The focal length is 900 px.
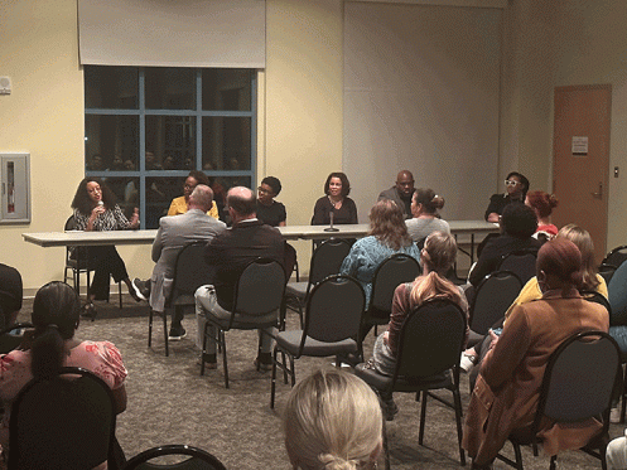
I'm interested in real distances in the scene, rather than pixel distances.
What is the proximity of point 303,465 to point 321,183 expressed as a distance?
8192 mm

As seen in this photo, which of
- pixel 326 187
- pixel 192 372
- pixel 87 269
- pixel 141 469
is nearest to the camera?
pixel 141 469

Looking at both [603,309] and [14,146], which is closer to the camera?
[603,309]

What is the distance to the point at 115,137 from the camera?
9.35m

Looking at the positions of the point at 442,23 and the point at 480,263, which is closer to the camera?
the point at 480,263

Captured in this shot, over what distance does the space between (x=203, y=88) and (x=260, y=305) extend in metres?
4.57

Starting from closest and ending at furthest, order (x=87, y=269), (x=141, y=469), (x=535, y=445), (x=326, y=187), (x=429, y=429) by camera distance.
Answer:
1. (x=141, y=469)
2. (x=535, y=445)
3. (x=429, y=429)
4. (x=87, y=269)
5. (x=326, y=187)

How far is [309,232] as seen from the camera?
27.3 feet

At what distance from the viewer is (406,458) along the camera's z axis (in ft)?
14.7

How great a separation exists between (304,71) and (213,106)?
42.2 inches

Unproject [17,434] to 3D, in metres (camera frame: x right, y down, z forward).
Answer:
(-0.94, 0.63, 2.84)

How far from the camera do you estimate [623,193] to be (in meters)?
9.81

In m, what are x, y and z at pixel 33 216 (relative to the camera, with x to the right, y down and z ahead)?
(-2.78, -0.19, 8.87)

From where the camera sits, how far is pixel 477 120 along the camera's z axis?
1079 cm

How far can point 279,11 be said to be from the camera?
31.7 ft

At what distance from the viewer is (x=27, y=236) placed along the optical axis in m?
7.70

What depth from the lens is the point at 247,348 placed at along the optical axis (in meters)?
6.70

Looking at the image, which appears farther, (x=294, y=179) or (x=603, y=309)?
(x=294, y=179)

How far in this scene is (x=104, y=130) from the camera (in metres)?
9.28

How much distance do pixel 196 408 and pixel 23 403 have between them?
8.21 feet

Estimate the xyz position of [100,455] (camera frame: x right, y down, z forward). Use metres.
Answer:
(-0.69, 0.72, 2.90)

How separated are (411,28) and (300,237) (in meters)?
3.39

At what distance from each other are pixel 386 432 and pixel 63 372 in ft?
7.45
